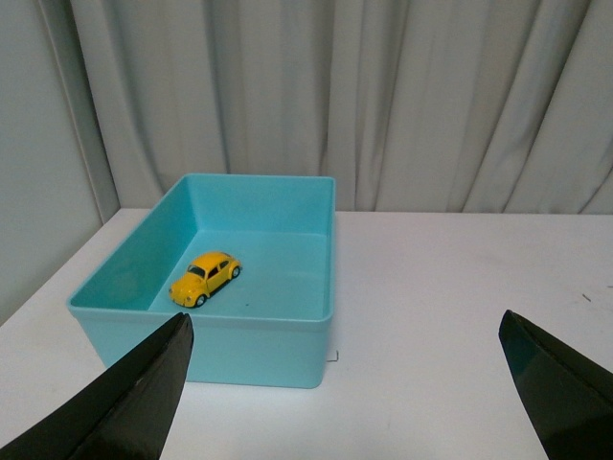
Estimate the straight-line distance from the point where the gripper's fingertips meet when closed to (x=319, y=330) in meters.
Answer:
0.214

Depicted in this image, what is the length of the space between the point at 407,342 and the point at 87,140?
556 mm

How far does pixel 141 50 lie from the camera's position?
0.547 m

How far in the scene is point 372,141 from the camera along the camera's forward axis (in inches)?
23.64

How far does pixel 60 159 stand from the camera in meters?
0.544

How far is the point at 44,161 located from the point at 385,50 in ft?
1.623

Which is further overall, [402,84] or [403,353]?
[402,84]

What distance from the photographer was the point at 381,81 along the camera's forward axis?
55.8cm

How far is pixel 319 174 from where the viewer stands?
2.084 feet

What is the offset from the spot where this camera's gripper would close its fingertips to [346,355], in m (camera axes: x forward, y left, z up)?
(0.310, -0.034, -0.107)

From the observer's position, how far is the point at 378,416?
351mm

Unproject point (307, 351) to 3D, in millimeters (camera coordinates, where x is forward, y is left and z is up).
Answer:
(327, -2, -99)

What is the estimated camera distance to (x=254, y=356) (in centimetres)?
33.6

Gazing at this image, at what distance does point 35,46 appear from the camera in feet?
1.625

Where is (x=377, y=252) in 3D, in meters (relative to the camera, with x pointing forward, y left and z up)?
(0.592, -0.111, -0.026)

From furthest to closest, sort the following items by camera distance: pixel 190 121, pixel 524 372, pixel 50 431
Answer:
pixel 190 121, pixel 524 372, pixel 50 431

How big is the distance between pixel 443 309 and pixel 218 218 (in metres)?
0.361

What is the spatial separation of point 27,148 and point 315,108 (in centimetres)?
39.2

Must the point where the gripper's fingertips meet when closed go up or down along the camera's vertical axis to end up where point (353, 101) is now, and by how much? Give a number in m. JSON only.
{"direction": "up", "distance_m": 0.218}

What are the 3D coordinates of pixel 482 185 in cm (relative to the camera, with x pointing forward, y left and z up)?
(63.6, -29.4, 8.4)

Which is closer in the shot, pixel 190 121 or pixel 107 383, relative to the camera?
pixel 107 383

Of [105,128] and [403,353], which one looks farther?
[105,128]

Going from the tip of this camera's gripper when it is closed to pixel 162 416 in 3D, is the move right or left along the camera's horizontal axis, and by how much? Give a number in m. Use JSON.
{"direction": "left", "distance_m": 0.041}

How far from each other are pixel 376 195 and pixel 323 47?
0.829 feet

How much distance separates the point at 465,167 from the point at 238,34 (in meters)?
0.407

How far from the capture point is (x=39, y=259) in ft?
1.671

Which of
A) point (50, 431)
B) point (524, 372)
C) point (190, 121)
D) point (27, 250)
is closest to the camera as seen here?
point (50, 431)
